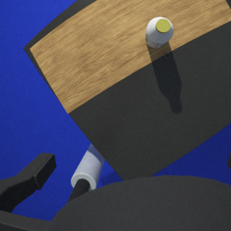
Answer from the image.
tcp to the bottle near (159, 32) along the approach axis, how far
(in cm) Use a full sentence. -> The fingertips would draw even with the bottle near (159, 32) after a forward move of 30.9 cm.
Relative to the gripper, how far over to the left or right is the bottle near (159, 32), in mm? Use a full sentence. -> The horizontal offset in the image from the tool tip to the bottle near (159, 32) is 50 mm to the right.
